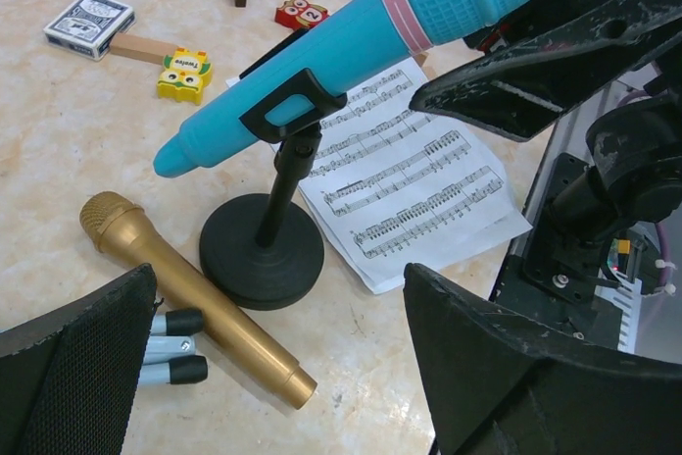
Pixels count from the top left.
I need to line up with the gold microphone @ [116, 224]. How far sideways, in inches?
left: 5.1 in
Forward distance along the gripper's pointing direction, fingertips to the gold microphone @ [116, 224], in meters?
0.131 m
